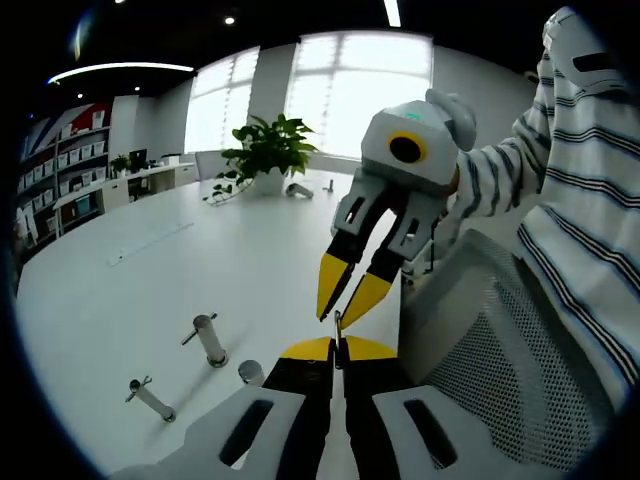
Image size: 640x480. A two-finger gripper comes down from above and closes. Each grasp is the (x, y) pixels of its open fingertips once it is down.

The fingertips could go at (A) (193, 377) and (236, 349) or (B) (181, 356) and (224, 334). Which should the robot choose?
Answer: B

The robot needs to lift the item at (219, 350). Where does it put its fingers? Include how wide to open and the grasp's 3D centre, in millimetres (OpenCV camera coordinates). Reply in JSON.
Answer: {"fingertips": [[170, 349], [235, 337]], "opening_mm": 77, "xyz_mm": [-135, 102, 169]}

